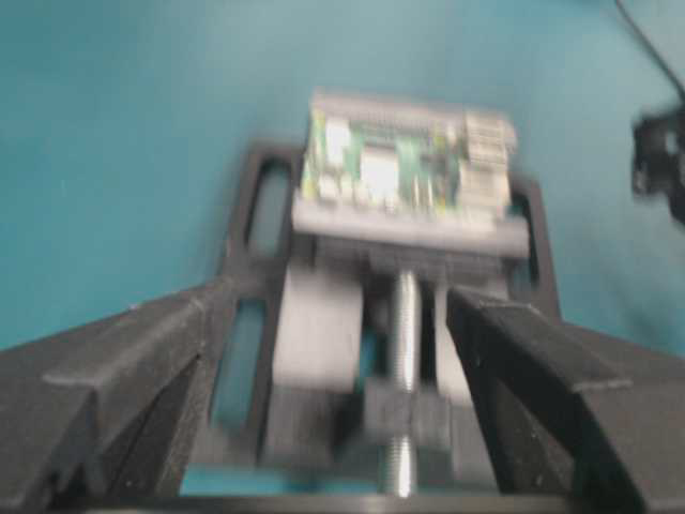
- the green board at <401, 171> depth (from camera) (inches): 12
- the spot at pixel <383, 154> vs the rod at <402, 353> closest: rod at <402, 353>
- farther target (the spot at pixel <314, 285>, the vise at <269, 214>): vise at <269, 214>
- the spot at pixel <438, 147> depth (from camera) (inches): 13
- depth at the spot at pixel <87, 229> (inches): 13
- measured depth of the spot at pixel <67, 441> (inches): 3
